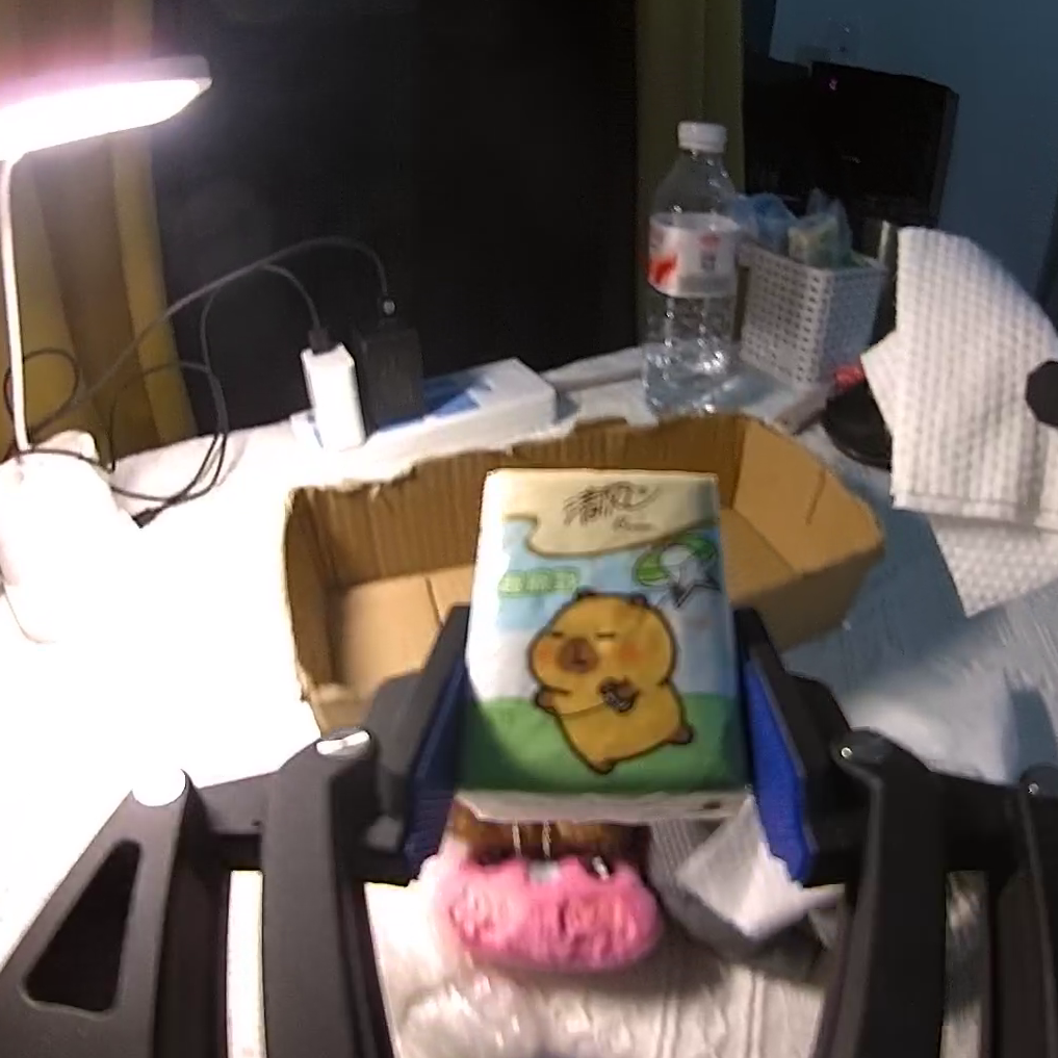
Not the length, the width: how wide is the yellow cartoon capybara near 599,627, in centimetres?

2.2 cm

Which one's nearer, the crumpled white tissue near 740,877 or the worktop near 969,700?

The crumpled white tissue

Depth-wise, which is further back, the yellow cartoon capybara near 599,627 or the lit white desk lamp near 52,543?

The lit white desk lamp

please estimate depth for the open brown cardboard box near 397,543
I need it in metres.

0.314 m

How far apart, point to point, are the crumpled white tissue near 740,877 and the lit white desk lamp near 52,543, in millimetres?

385 mm

